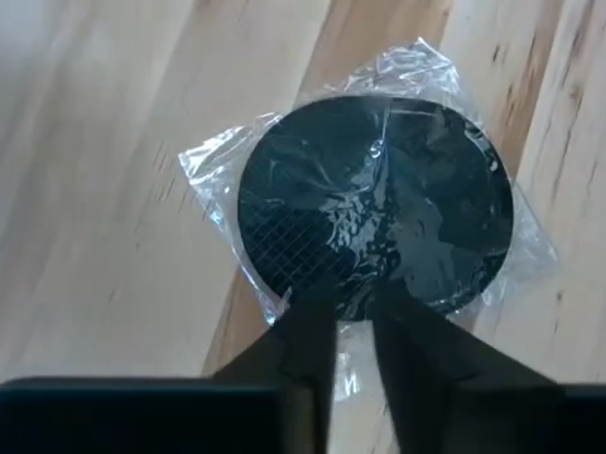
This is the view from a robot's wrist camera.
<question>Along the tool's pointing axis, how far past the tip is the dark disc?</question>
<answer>1.5 inches</answer>
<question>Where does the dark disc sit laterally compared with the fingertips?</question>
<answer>0.4 inches right</answer>
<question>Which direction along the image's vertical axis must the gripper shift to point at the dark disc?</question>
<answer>up</answer>
